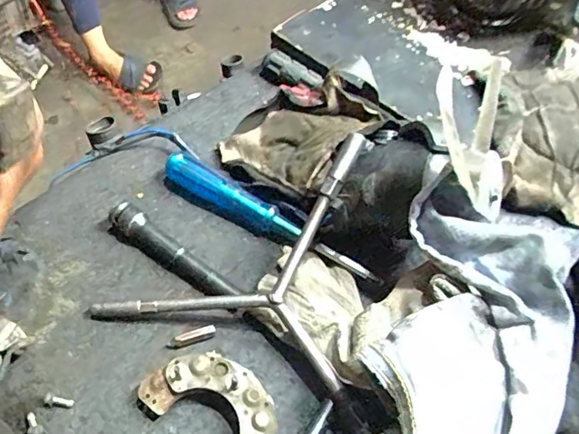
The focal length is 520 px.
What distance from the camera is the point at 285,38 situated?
53.0cm

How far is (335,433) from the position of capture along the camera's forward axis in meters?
0.330

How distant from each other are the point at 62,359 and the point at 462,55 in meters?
0.453

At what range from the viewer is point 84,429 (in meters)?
0.314

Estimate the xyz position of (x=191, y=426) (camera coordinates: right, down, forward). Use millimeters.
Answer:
(-63, 135, 322)

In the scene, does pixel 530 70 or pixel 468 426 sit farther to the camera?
pixel 530 70

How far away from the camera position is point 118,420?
12.57 inches

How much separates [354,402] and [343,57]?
1.091ft

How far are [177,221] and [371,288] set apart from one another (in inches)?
6.46

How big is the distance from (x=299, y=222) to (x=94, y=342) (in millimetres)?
176

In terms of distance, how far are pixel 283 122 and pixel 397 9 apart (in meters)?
0.205

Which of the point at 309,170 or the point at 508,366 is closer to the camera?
the point at 508,366

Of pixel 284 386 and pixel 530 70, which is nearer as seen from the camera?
pixel 284 386

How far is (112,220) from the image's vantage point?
40.2cm

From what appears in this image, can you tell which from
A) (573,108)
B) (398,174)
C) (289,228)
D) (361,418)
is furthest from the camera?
(573,108)

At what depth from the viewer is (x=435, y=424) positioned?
265 millimetres

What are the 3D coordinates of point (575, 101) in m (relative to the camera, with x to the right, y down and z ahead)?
(0.244, -0.098, 0.487)

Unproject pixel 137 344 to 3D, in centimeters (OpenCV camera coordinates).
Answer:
(-10.8, 9.1, 35.3)

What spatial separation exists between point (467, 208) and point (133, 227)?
239 millimetres

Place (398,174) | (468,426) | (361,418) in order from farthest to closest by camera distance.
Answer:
(398,174) > (361,418) > (468,426)

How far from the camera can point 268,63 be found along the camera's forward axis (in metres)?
0.527

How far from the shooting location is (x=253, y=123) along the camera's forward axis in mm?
493

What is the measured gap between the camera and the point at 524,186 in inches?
17.64
